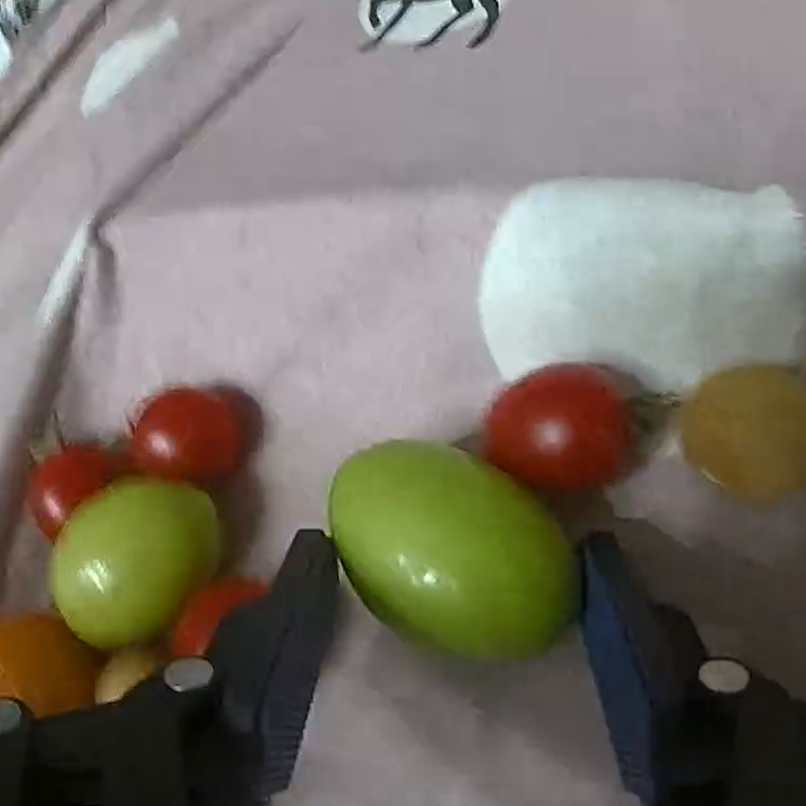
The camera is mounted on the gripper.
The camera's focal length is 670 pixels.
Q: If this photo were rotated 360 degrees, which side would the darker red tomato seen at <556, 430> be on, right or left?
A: right
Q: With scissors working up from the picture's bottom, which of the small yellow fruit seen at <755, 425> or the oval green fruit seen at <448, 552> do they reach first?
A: the oval green fruit
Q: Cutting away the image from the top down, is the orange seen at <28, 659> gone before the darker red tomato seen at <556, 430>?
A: no
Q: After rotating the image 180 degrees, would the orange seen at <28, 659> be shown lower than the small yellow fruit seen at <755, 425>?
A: no
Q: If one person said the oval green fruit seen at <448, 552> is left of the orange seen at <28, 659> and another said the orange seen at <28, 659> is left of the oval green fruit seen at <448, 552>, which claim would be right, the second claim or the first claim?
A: the second claim
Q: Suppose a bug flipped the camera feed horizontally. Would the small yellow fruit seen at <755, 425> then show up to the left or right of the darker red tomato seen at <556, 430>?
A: left
